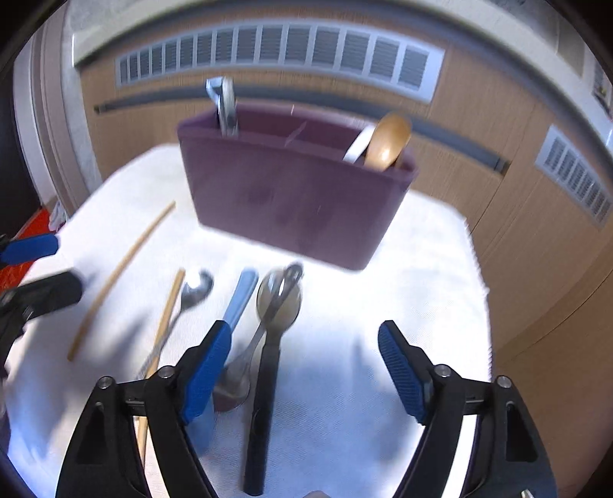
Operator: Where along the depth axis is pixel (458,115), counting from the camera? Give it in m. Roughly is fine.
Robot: 0.21 m
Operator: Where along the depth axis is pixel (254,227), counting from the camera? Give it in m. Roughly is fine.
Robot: 0.20 m
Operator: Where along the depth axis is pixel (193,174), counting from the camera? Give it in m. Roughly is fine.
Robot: 0.17 m
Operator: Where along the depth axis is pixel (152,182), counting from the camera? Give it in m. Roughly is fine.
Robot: 0.27 m
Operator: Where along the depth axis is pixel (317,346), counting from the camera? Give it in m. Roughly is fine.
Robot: 0.16 m
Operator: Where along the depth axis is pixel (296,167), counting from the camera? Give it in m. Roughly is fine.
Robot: 0.14 m
